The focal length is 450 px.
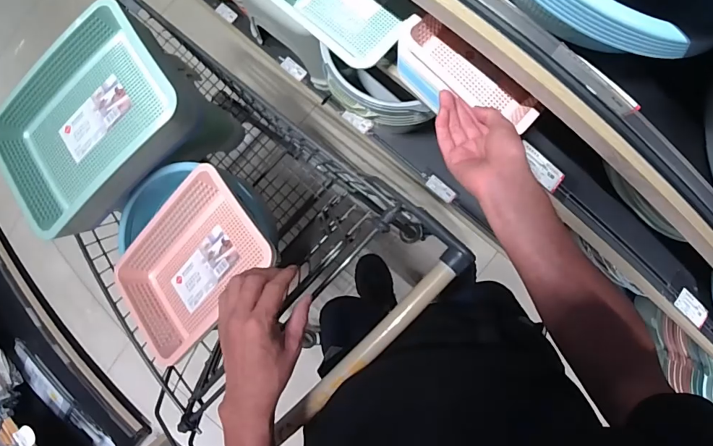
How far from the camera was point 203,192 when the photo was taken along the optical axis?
0.66 metres

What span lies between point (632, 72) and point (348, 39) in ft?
1.66

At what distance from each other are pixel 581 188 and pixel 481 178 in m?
0.36

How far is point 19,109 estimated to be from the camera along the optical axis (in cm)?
54.8

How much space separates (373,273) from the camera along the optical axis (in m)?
1.43

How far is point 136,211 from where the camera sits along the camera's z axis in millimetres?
680

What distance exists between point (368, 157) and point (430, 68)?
82.3 cm

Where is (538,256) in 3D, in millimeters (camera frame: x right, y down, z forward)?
(166, 34, 386)

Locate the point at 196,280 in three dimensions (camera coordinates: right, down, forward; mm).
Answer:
(-261, 98, 691)

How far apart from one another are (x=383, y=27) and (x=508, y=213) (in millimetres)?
442

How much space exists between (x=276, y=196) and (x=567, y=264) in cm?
76.2

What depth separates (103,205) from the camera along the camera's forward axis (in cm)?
64.2

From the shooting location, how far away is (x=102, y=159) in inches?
22.75

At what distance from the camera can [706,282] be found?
625 mm

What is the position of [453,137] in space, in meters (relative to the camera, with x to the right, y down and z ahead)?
(0.110, -0.097, 0.490)

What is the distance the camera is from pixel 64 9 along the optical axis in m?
1.55

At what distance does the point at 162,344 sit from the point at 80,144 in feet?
1.11

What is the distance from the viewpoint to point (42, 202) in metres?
0.57
